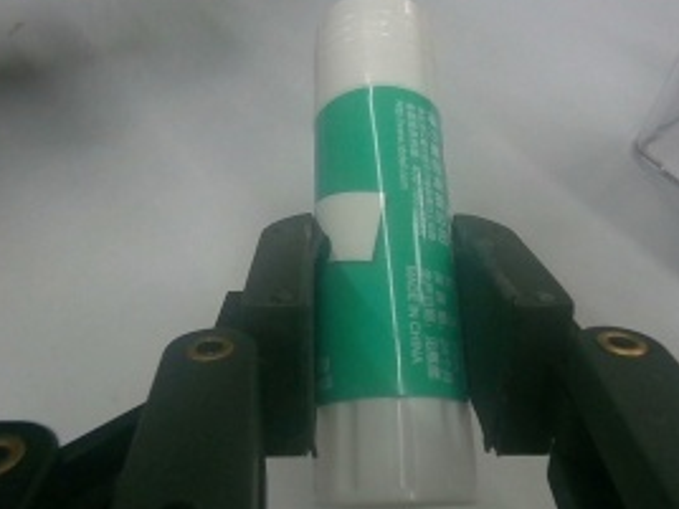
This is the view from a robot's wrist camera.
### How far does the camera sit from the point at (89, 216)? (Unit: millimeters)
176

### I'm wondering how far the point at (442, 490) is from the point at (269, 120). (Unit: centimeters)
14.8

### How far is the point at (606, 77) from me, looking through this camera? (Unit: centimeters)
19.4

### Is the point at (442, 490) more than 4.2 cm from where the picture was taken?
yes

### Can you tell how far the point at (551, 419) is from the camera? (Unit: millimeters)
77

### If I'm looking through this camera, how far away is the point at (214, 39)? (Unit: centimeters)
22.1

